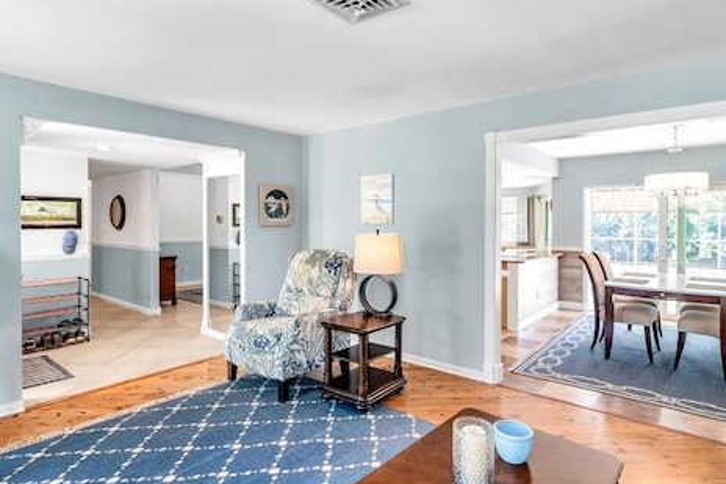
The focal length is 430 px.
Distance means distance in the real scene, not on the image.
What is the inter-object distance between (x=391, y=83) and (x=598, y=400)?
9.33 ft

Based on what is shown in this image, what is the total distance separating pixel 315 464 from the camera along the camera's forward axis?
96.2 inches

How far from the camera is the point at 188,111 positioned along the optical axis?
12.7 feet

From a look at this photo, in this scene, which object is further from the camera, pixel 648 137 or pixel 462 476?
pixel 648 137

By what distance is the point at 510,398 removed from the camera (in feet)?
11.2

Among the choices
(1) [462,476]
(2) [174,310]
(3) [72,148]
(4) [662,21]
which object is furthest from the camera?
(2) [174,310]

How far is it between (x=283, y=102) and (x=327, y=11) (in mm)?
1675

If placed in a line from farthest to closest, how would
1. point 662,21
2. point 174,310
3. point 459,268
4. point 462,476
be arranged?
point 174,310 → point 459,268 → point 662,21 → point 462,476

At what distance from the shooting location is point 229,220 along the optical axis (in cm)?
653

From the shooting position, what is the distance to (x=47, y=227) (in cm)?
498

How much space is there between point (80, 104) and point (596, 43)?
3580 millimetres

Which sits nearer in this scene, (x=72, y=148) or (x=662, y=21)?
(x=662, y=21)

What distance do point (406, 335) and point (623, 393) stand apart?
5.94ft

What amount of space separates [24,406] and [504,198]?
7.34m

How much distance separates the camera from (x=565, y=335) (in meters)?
5.19

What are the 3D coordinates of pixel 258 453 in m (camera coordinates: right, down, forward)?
(-0.61, 1.22, 2.54)

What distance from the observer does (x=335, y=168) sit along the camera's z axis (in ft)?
15.6

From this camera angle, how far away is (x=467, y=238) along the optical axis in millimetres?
3809

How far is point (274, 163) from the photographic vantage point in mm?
4750

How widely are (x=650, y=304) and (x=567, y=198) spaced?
2.60 m

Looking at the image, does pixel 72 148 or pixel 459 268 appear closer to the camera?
pixel 459 268

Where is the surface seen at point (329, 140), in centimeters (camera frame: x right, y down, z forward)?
(-39, -116, 480)

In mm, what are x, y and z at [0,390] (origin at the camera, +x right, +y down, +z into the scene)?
(-2497, 1017, 2941)
